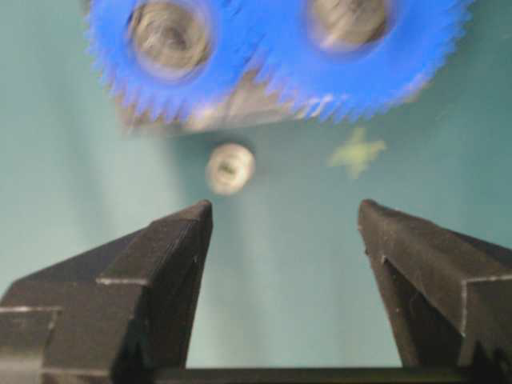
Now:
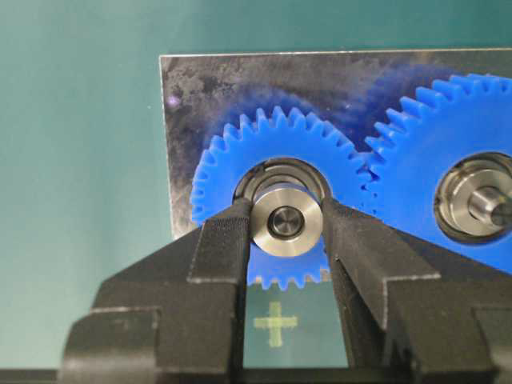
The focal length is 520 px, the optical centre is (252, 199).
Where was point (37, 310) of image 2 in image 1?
[23, 172]
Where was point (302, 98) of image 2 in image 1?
out of view
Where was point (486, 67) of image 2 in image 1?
out of view
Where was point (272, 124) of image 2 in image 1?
out of view
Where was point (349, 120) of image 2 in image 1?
out of view
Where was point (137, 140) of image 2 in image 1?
out of view
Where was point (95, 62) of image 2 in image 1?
out of view
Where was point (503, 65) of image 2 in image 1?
out of view
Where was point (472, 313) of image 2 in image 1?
on the gripper
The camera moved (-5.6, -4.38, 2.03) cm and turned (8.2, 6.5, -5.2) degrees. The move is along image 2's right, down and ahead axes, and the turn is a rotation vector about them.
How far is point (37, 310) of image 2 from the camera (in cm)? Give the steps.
Same point in image 1: (23, 172)
Lens distortion: small
Without the rotation = (23, 172) rotated by (-8.2, -6.5, 5.2) degrees = (-51, 222)
Disparity in x = -51 − 37 = -88 px
Pixels from centre = -51 − 252 = -303 px
Depth = (focal length × move right − pixels from centre × move ahead) / disparity = (520 × (-5.6) − (-303) × 2.03) / (-88) = (-2912 − (-615.09)) / (-88) = -2296.91 / (-88) = 26.1 cm
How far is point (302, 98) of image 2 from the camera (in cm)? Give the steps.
Same point in image 1: out of view, so can't triangulate
Estimated depth ≈ 21.1 cm
